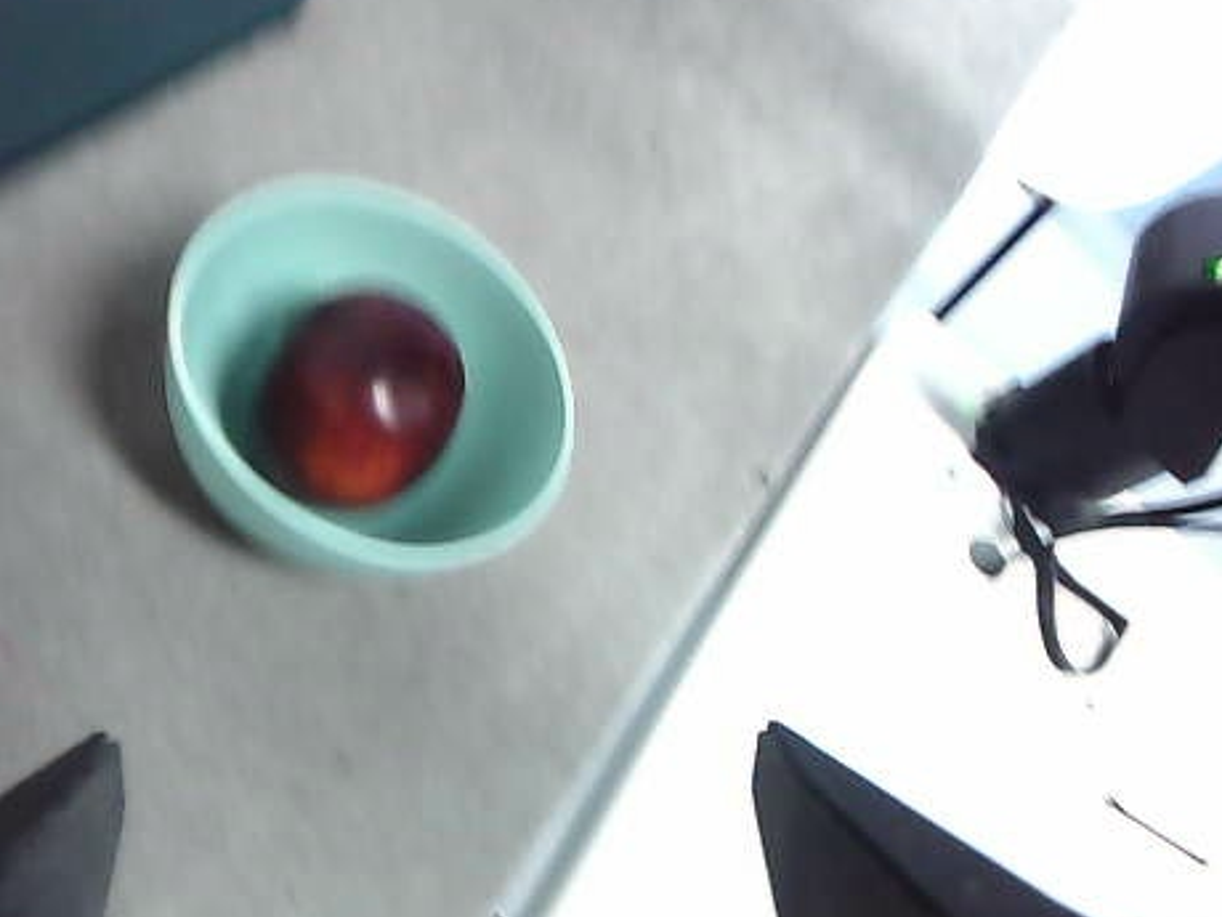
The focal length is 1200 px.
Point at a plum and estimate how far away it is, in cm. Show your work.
Position in the image: (362, 397)
Edge pixels: (314, 497), (409, 307)
Span in pixels = √((409 - 314)² + (497 - 307)²) = 212 px
Real span ≈ 6.1 cm
Distance from the camera = focal length · real span / span in pixels = 1200 · 6.1 / 212 = 34.5 cm
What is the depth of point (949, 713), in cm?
45.0
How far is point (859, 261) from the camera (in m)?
0.550
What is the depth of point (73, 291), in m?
0.363
